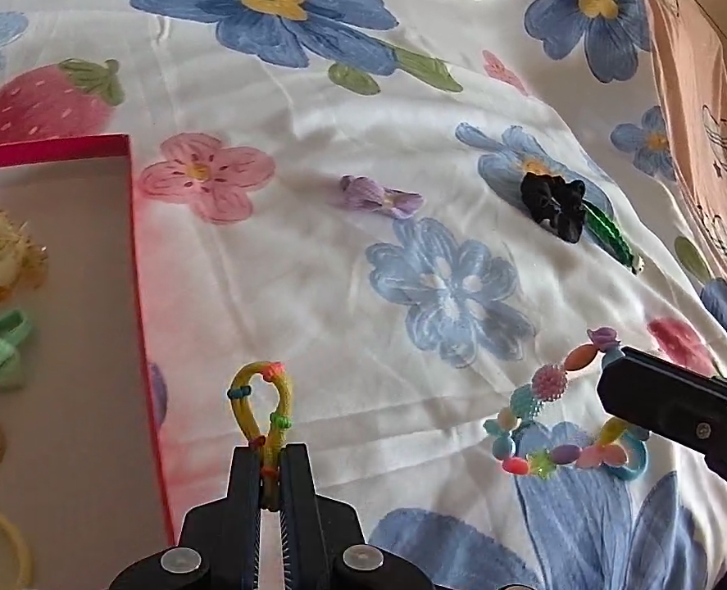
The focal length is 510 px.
1. camera to point column 285, row 144 distance pls
Use m. Answer in a sentence.
The distance between the lens and point column 285, row 144 is 0.324 meters.
2. Distance of point column 354, row 384 from camera < 0.5 meters? Return a boolean.
true
3. how far apart point column 586, row 547 and point column 324, row 17
Use m. Answer in a sentence.
The straight-line distance between point column 586, row 547 and point column 324, row 17 is 0.516 meters.
4. How far away does point column 586, row 547 sit from the point where this was shot in m? Answer in a sentence.
Point column 586, row 547 lies at roughly 0.210 meters from the camera.
5. Work out how far point column 80, row 492 is from the camera's viewpoint. Use m. Answer in a sentence.
From where the picture was taken, point column 80, row 492 is about 0.152 meters away.
6. For this image, determine the depth of point column 407, row 50. Use m. Answer in a sentence.
The picture puts point column 407, row 50 at a depth of 0.511 meters.
7. Point column 354, row 384 to point column 285, row 144, how far in m? Answer in a sentence.
Taking depth into account, point column 354, row 384 and point column 285, row 144 are 0.175 meters apart.
